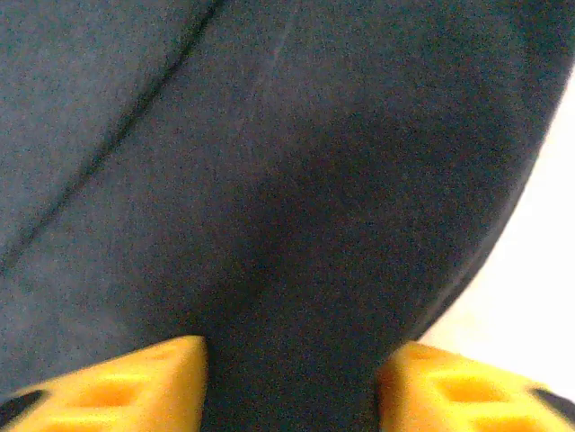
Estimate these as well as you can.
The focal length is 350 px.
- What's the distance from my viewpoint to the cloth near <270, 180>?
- 85 mm
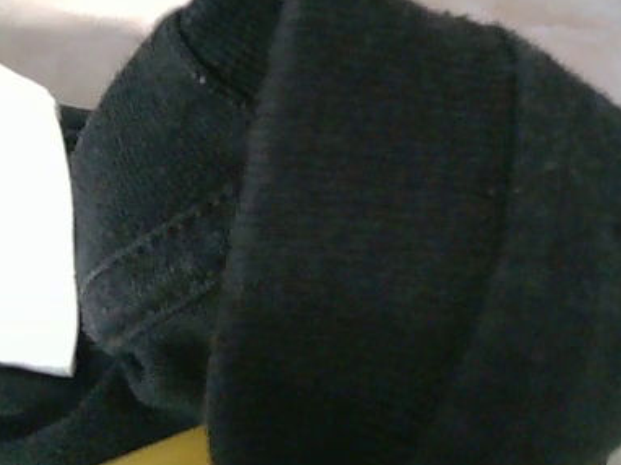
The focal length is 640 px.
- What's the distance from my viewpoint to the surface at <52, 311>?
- 100 mm
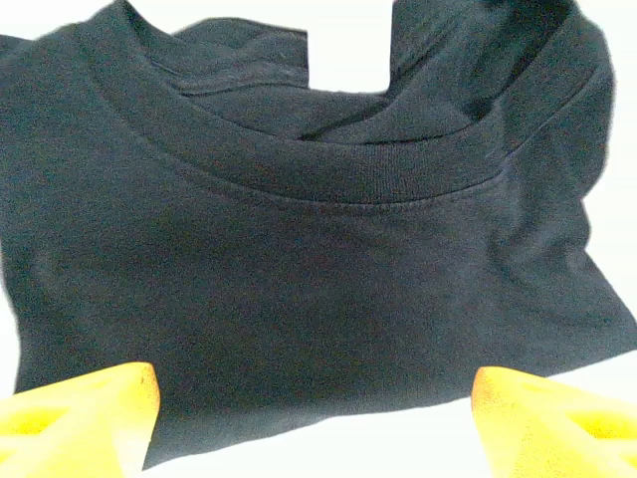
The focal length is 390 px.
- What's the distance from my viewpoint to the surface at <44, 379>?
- 143 mm
